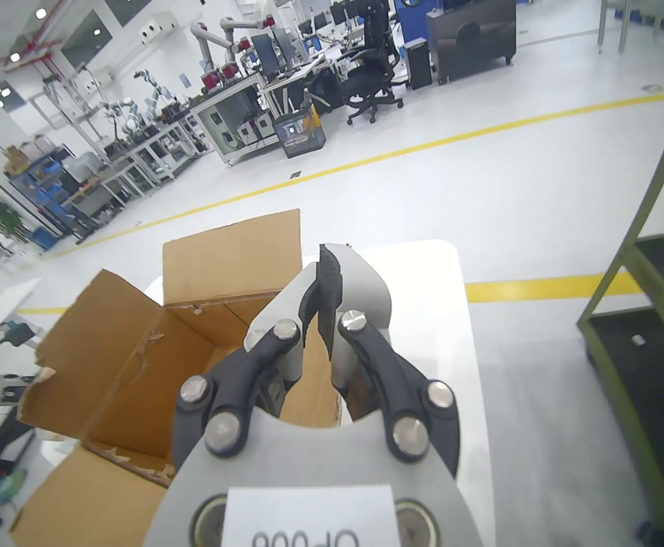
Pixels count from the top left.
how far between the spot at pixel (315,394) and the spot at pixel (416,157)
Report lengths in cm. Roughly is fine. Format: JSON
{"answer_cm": 215}
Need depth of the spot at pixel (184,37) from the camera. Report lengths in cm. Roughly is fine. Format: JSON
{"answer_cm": 475}
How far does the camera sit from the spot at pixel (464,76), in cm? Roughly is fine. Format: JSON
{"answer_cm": 274}
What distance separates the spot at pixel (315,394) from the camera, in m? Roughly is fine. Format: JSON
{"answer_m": 0.20}
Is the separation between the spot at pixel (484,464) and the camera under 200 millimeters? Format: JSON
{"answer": false}
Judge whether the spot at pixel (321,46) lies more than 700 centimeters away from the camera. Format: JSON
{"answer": false}
